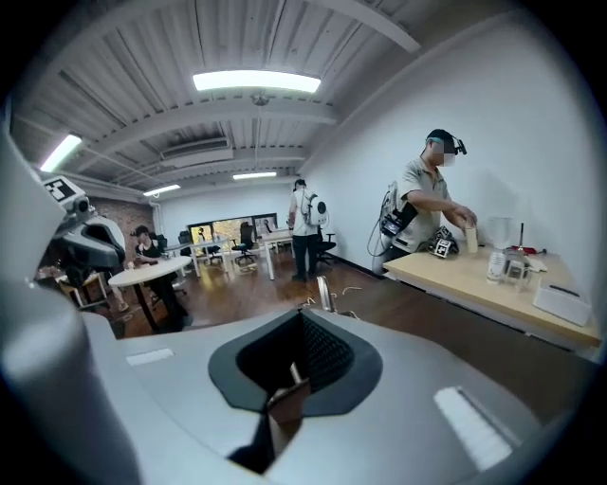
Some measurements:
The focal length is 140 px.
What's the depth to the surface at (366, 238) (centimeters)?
216.1 centimeters
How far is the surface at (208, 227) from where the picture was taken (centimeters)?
457.1 centimeters
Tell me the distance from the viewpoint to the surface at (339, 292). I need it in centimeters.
184.9 centimeters
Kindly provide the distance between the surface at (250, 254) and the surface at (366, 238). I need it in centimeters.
339.6 centimeters
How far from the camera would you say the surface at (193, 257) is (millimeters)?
2918 millimeters
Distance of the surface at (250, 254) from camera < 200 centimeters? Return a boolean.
false
